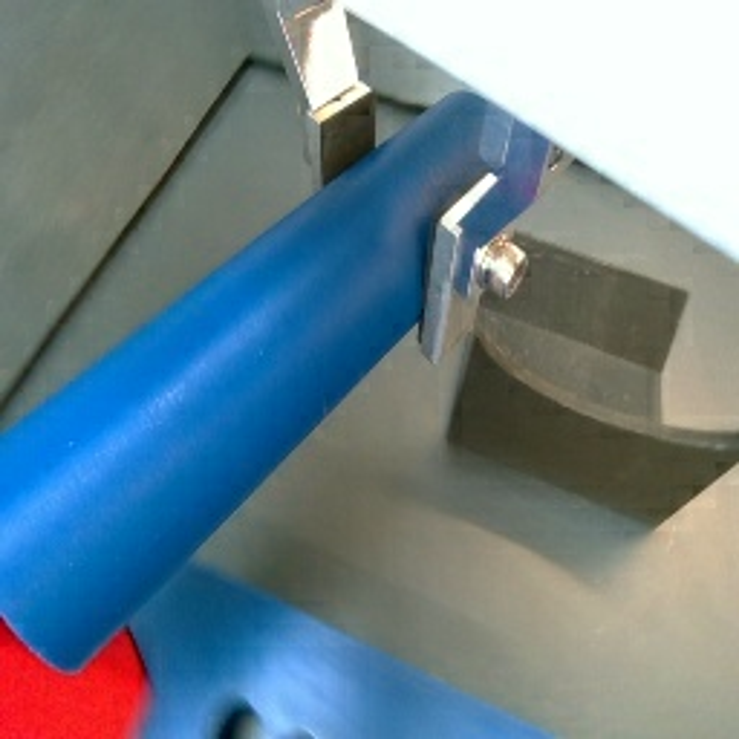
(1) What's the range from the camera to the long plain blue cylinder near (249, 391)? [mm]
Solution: 108mm
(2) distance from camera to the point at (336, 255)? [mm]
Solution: 122mm
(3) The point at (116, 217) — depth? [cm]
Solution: 31.9cm
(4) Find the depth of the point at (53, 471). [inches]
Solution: 3.6in
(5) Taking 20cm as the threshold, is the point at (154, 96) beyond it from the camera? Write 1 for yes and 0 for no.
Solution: 1
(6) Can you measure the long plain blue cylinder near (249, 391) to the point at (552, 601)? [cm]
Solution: 19.3cm
